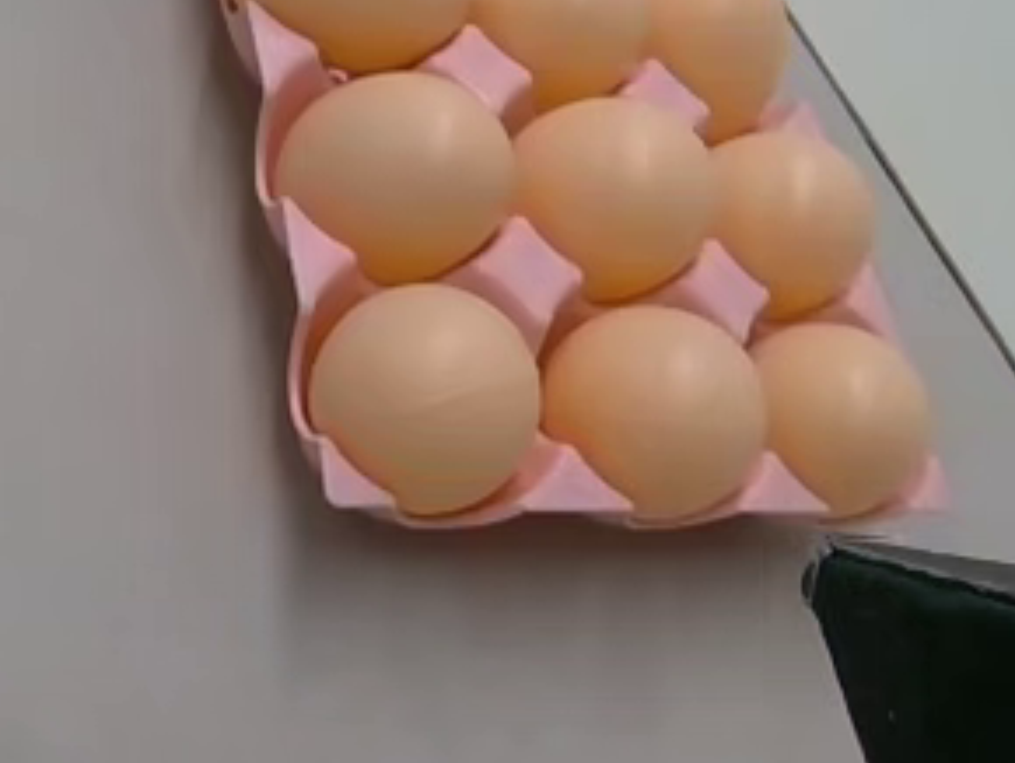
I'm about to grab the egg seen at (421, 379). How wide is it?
roughly 3.8 cm
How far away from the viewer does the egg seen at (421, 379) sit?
About 21.9 cm from the camera.
